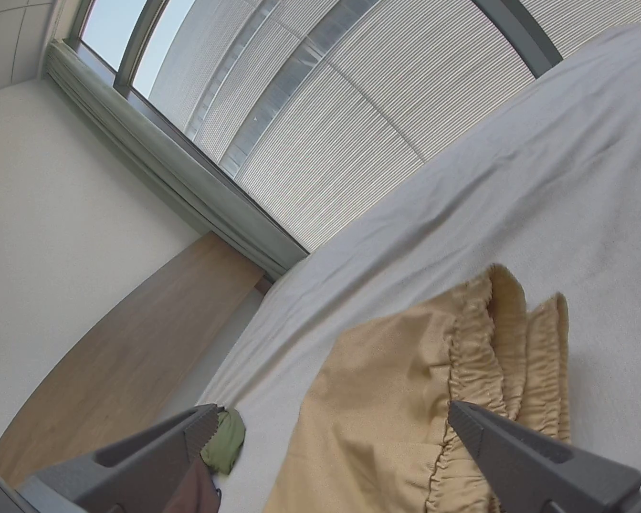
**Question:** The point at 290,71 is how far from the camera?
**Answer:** 96.1 cm

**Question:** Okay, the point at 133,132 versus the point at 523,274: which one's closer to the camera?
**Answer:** the point at 523,274

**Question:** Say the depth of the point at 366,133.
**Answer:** 99.1 cm

